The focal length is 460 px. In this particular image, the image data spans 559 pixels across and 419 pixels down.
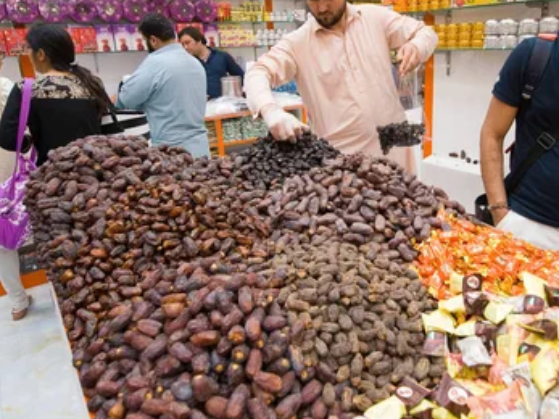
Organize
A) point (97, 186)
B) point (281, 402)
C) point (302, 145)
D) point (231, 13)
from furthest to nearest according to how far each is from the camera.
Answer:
point (231, 13) > point (302, 145) > point (97, 186) > point (281, 402)

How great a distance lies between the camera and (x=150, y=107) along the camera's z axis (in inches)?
127

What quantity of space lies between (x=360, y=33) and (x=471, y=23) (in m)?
1.88

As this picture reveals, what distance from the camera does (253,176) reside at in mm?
1818

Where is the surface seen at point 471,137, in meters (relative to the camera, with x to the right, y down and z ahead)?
(1.76, -0.65, 3.97)

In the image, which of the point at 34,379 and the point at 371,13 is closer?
the point at 371,13

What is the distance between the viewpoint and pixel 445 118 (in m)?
4.18

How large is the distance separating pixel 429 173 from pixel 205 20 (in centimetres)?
473

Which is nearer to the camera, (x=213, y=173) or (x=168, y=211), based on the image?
(x=168, y=211)

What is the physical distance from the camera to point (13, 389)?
2.75m

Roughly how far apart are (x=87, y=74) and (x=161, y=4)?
4.37 meters

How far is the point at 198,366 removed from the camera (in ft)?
3.10

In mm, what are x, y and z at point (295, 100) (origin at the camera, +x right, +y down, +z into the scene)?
(209, -1312, 5457)

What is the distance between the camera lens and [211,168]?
180 cm

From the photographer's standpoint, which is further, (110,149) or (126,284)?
(110,149)

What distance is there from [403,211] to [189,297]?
0.78m

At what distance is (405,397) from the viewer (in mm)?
932

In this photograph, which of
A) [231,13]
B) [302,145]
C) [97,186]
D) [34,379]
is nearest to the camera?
[97,186]

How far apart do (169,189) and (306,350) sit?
27.9 inches

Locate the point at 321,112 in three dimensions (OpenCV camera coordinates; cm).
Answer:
(22, -50, 232)

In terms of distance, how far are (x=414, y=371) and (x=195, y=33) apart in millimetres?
4900

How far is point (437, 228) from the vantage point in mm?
1493

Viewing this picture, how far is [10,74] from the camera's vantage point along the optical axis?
20.1 ft
